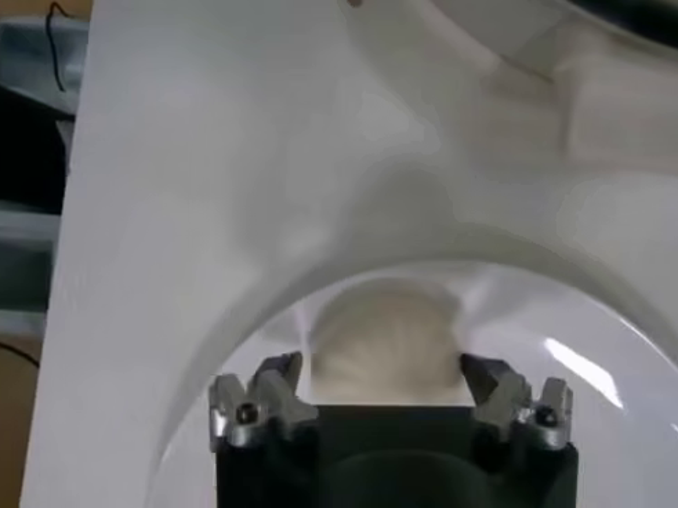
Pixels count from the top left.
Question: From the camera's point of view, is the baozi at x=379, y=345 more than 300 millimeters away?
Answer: Nope

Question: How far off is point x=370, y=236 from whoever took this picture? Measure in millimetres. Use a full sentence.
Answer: The distance between the lens and point x=370, y=236 is 260 millimeters.

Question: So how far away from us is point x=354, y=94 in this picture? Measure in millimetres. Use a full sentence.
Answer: The distance between the lens and point x=354, y=94 is 268 millimeters.

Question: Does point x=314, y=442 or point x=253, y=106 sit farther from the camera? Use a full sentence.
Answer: Of point x=314, y=442 and point x=253, y=106, the one with the larger depth is point x=253, y=106.

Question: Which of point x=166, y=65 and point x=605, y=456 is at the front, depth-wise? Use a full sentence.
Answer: Comparing how far point x=166, y=65 and point x=605, y=456 are from the camera, the nearer is point x=605, y=456.

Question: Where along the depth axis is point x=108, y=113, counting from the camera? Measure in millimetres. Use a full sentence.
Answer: The depth of point x=108, y=113 is 273 millimeters.

